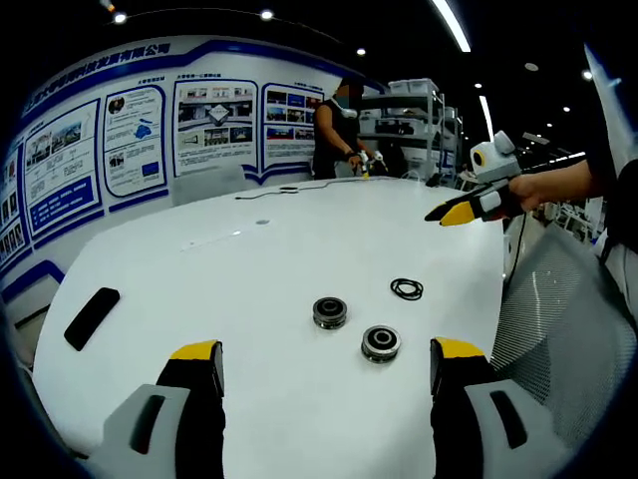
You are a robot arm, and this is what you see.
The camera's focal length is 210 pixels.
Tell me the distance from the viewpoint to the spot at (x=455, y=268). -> 36 centimetres
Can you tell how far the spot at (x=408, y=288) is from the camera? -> 31 centimetres
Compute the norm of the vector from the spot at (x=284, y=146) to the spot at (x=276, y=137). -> 16 centimetres
